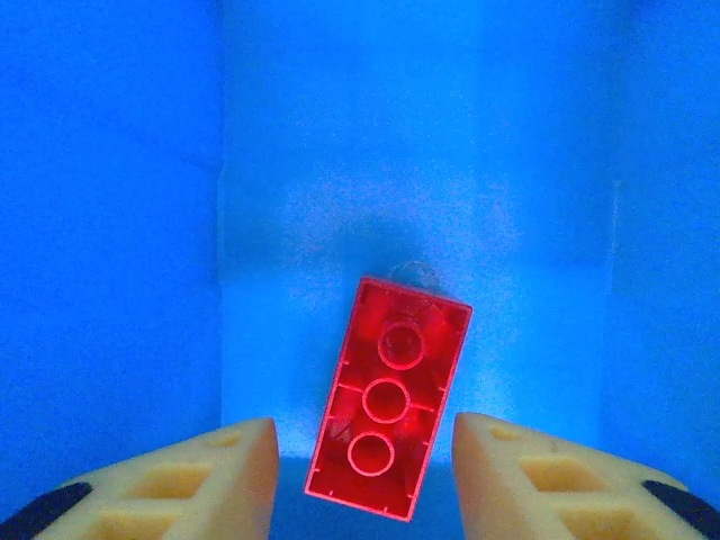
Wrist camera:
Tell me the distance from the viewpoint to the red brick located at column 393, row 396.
125 millimeters
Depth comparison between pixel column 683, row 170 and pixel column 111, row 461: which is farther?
pixel column 683, row 170
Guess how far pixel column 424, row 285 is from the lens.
142 millimeters
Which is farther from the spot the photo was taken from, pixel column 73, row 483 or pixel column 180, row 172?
pixel column 180, row 172
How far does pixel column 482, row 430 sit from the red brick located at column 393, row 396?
47 millimeters
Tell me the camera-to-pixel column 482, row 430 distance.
81 millimeters
